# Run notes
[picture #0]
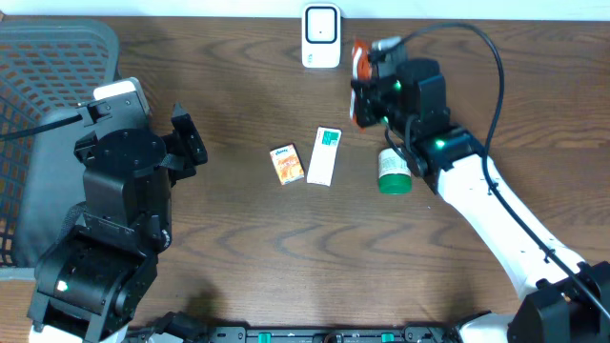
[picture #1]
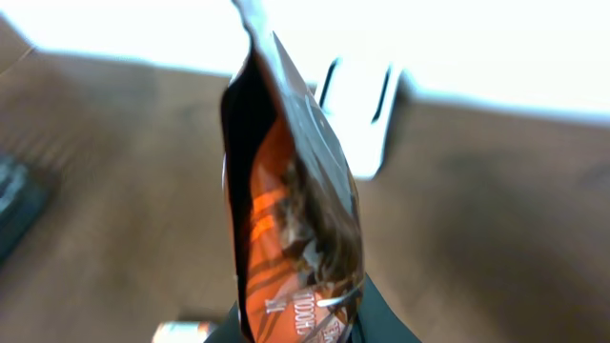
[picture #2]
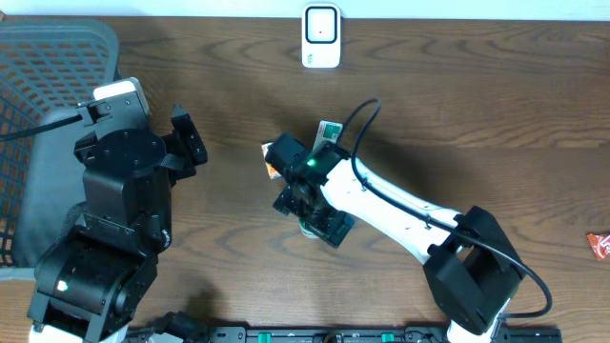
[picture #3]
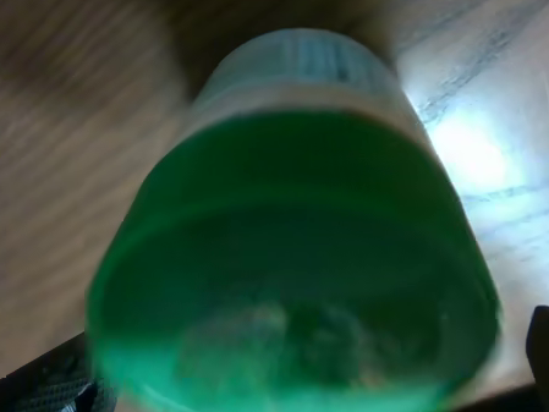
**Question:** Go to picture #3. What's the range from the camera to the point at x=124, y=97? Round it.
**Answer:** Estimated at 13 centimetres.

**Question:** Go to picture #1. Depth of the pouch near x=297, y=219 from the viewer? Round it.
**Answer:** It's roughly 7 centimetres from the lens.

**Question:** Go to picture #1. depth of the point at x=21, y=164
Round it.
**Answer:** 50 centimetres, roughly.

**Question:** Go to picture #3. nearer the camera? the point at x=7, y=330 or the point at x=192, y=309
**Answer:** The closer one is the point at x=192, y=309.

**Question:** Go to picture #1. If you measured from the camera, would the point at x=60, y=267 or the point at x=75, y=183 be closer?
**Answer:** The point at x=60, y=267 is closer.

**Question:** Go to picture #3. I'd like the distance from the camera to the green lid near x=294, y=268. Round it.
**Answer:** I'd say 6 centimetres.

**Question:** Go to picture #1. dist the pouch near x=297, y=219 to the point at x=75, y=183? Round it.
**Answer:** 50 centimetres

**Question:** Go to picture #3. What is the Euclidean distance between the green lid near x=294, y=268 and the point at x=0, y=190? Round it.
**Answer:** My estimate is 14 centimetres.

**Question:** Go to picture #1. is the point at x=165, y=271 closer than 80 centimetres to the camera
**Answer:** yes

